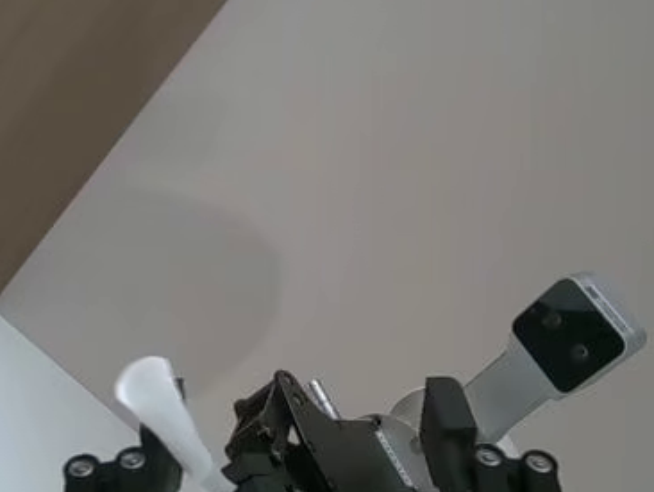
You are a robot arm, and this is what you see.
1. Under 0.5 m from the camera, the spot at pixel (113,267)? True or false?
false
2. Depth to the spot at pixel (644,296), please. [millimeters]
It's roughly 717 mm from the lens.
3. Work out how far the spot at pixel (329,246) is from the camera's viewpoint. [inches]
It's about 30.1 in away.
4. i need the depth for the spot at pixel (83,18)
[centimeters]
About 57.6 cm from the camera.
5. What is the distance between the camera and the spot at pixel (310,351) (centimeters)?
The depth is 77.2 cm.
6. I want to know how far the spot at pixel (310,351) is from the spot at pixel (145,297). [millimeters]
I get 196 mm.
